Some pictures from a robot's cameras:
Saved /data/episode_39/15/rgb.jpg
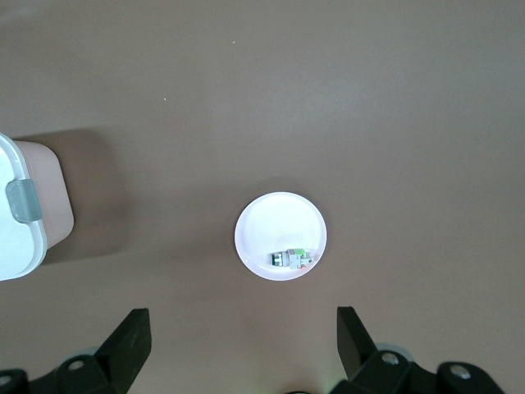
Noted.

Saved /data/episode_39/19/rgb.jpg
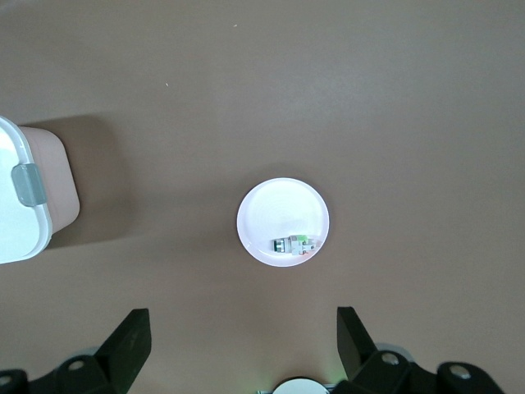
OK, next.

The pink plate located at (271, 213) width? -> ~18.6 centimetres
